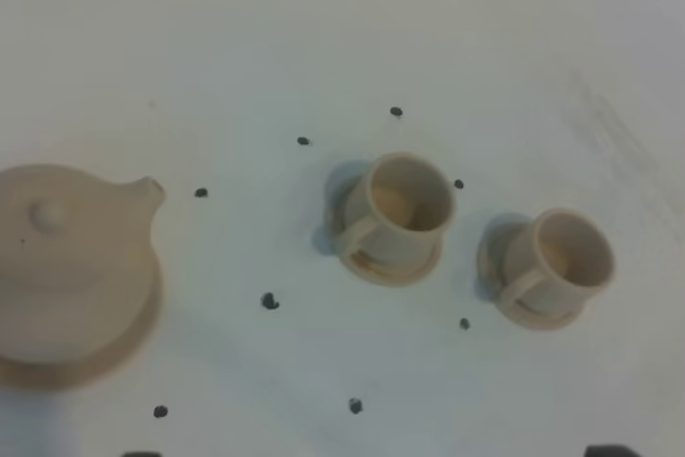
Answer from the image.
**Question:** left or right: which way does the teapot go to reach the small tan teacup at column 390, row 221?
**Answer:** right

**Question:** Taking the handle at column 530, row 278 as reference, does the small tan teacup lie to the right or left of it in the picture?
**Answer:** left

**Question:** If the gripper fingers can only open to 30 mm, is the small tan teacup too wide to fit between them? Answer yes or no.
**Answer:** yes

